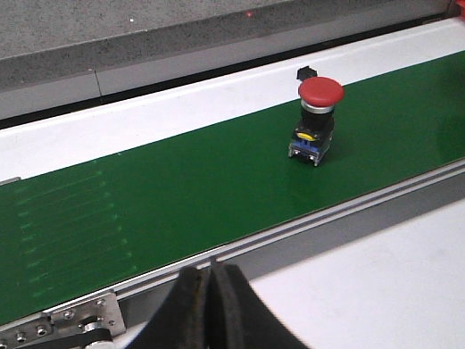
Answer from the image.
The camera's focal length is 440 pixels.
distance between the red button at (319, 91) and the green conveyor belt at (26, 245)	27.6 centimetres.
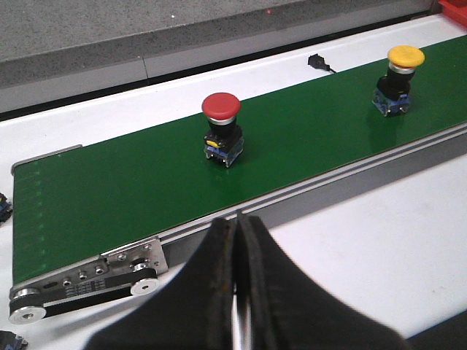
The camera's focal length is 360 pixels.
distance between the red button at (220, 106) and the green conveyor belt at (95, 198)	16.2 centimetres.
